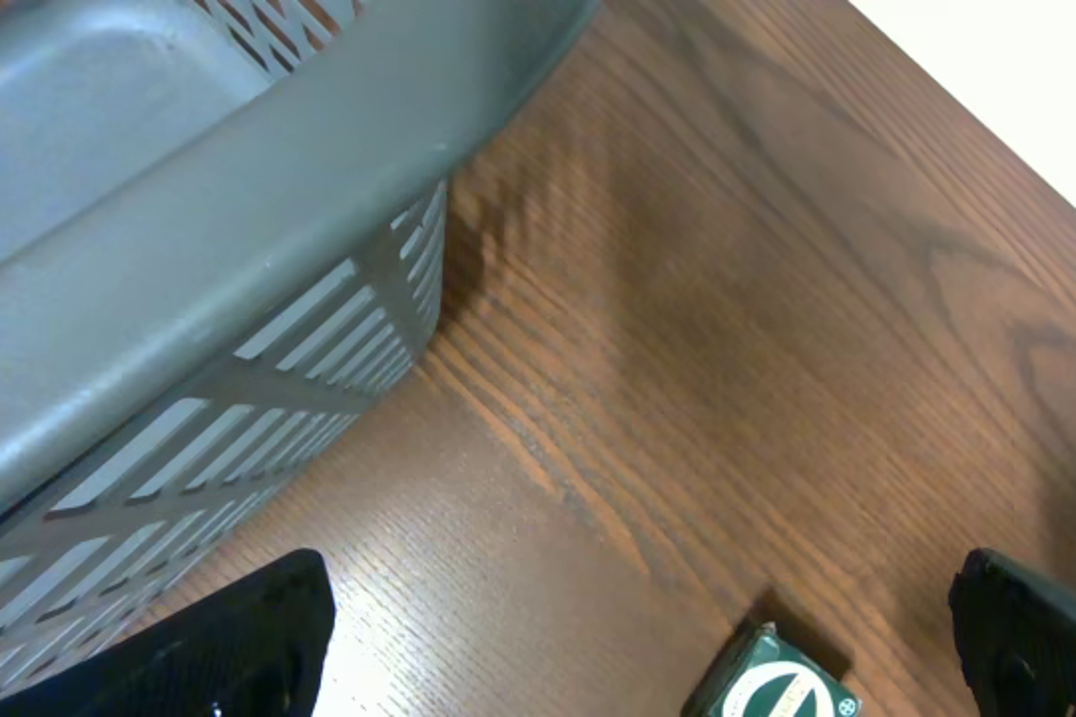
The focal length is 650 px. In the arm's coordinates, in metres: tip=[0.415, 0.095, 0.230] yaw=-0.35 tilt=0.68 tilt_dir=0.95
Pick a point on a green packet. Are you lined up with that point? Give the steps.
Green packet: at (762, 684)
Where the gripper would land, going straight down: (534, 516)
Offset right in the picture ≈ 0.109 m
Offset up in the picture ≈ -0.077 m
Picture right, in the arm's axes = (cos(yaw), sin(yaw)) = (cos(-0.35), sin(-0.35)) = (0.939, -0.343)
Picture up, in the arm's axes = (-sin(yaw), cos(yaw)) = (0.343, 0.939)
Move = offset right × picture right + offset up × picture up = 0.109 × (0.939, -0.343) + (-0.077) × (0.343, 0.939) = (0.076, -0.110) m
Goal = tip + move = (0.415, 0.095) + (0.076, -0.110) = (0.491, -0.015) m
Length of the move = √(0.076² + (-0.110)²) = 0.134 m
Lined up (within 0.02 m)? 0.134 ≥ 0.02, so no
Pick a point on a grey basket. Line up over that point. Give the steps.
Grey basket: at (218, 261)
Where the gripper would land, going straight down: (534, 516)
Offset right in the picture ≈ -0.055 m
Offset up in the picture ≈ 0.042 m
Picture right, in the arm's axes = (cos(yaw), sin(yaw)) = (cos(-0.35), sin(-0.35)) = (0.939, -0.343)
Picture up, in the arm's axes = (-sin(yaw), cos(yaw)) = (0.343, 0.939)
Move = offset right × picture right + offset up × picture up = -0.055 × (0.939, -0.343) + 0.042 × (0.343, 0.939) = (-0.037, 0.058) m
Goal = tip + move = (0.415, 0.095) + (-0.037, 0.058) = (0.378, 0.153) m
Length of the move = √((-0.037)² + 0.058²) = 0.069 m
Lined up before the move (within 0.02 m)? 0.069 ≥ 0.02, so no
